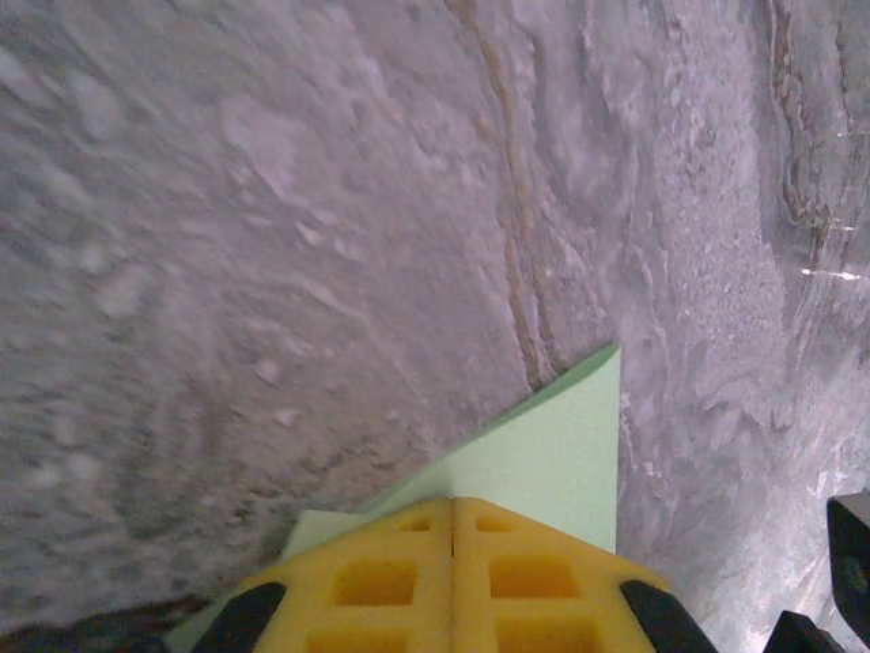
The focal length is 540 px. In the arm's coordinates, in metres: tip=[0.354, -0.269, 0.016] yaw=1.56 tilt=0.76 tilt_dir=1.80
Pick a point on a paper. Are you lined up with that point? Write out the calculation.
Paper: at (558, 456)
Spot straight below the gripper: (442, 523)
Error right in the picture ≈ 0.033 m
Error up in the picture ≈ 0.001 m
Picture right, in the arm's axes = (cos(yaw), sin(yaw)) = (cos(1.56), sin(1.56)) = (0.011, 1.000)
Picture up, in the arm's axes = (-sin(yaw), cos(yaw)) = (-1.000, 0.011)
Move = error right × picture right + error up × picture up = 0.033 × (0.011, 1.000) + 0.001 × (-1.000, 0.011) = (-0.001, 0.033) m
Target = tip + move = (0.354, -0.269) + (-0.001, 0.033) = (0.353, -0.236) m
Distance to move = √((-0.001)² + 0.033²) = 0.033 m
Lined up (within 0.02 m)? 0.033 ≥ 0.02, so no
